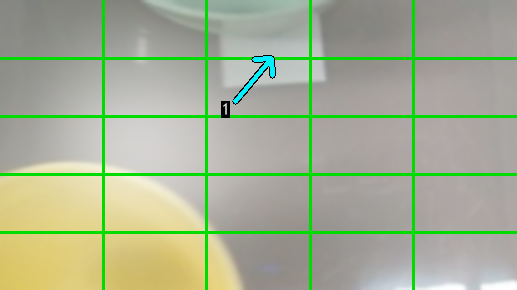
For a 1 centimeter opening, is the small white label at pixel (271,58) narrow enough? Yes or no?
no

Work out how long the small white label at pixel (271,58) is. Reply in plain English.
Estimated 3.6 centimeters.

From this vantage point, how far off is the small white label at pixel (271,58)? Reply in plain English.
Somewhere near 25.8 centimeters.

